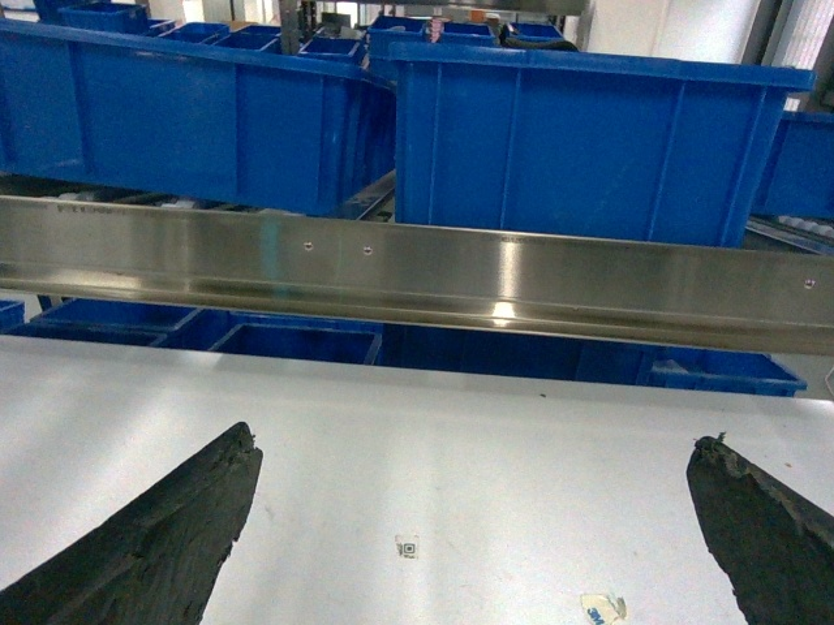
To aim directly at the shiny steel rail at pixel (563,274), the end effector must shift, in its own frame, down.
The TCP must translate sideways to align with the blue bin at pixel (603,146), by 14 centimetres to the right.
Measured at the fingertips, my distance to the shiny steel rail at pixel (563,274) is 36 centimetres.
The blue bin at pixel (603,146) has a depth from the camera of 45 centimetres.
